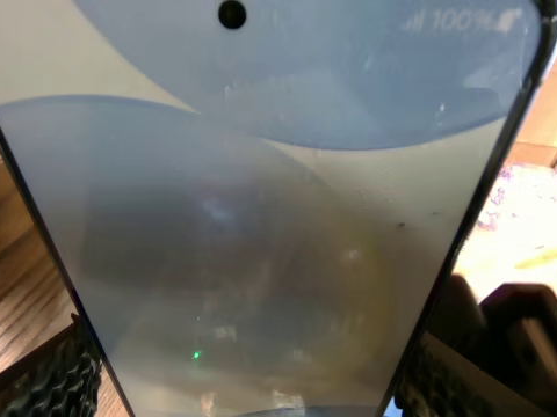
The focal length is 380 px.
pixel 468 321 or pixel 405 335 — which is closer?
pixel 405 335

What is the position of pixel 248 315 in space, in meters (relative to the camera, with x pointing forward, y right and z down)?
(0.075, -0.006, 0.021)

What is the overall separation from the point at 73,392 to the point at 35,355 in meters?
0.013

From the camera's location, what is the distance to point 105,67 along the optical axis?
0.164ft

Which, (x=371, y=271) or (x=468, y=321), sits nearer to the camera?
(x=371, y=271)

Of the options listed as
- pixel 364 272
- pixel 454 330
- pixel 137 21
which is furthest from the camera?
pixel 454 330

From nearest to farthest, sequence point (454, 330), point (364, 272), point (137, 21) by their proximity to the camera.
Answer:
point (137, 21) < point (364, 272) < point (454, 330)

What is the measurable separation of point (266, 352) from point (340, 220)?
37mm

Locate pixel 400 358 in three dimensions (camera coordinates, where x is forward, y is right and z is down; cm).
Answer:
(8.1, 2.6, 3.2)

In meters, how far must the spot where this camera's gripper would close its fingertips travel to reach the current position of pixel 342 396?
0.025

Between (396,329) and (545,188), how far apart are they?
1.015 meters

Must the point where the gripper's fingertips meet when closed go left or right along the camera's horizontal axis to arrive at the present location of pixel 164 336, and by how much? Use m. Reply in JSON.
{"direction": "left", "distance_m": 0.018}

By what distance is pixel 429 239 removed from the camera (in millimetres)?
64

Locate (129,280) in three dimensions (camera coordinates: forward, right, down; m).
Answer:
(0.071, -0.029, 0.014)

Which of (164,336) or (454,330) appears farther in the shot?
(454,330)

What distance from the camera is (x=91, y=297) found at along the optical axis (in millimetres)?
74

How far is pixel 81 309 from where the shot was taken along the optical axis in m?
0.076

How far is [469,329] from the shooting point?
0.118 metres

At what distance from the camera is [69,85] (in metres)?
0.051

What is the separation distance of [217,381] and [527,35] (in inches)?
3.40

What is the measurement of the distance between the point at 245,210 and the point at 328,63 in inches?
1.01

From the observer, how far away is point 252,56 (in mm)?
50

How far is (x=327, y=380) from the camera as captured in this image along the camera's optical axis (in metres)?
0.085

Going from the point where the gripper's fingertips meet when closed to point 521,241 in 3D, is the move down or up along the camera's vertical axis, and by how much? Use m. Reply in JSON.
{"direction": "down", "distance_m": 0.053}

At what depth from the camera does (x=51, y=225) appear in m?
0.064

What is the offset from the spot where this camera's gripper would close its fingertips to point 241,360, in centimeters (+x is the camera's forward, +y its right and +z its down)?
(-1.2, -0.2, 0.0)
